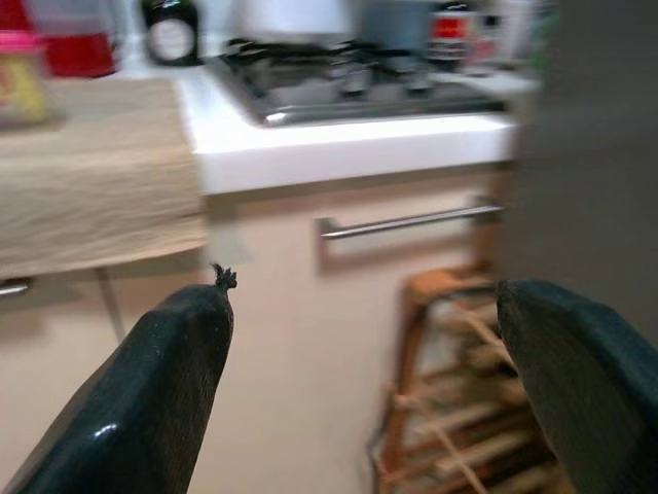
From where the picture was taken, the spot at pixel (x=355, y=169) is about 0.374 meters away.
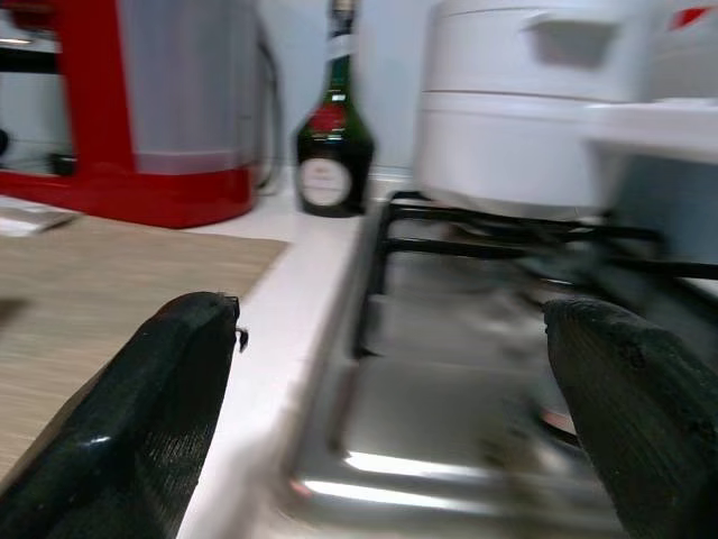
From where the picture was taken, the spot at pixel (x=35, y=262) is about 0.326 meters away.
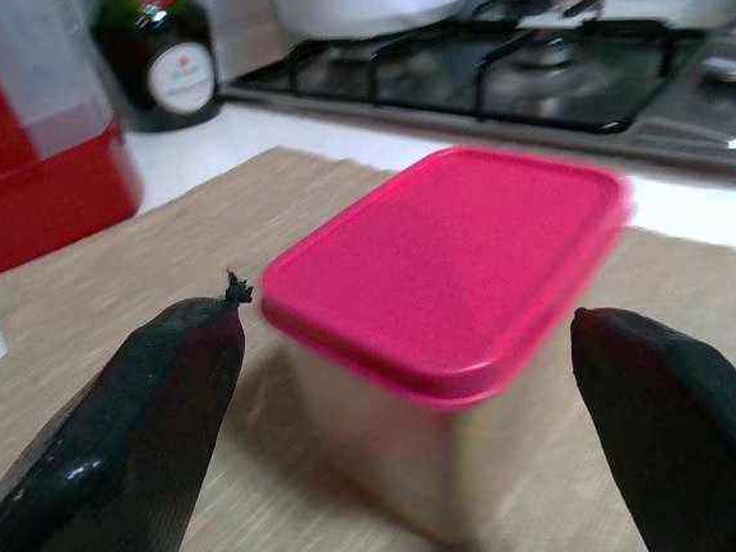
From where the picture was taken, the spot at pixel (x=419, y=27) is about 0.452 meters away.
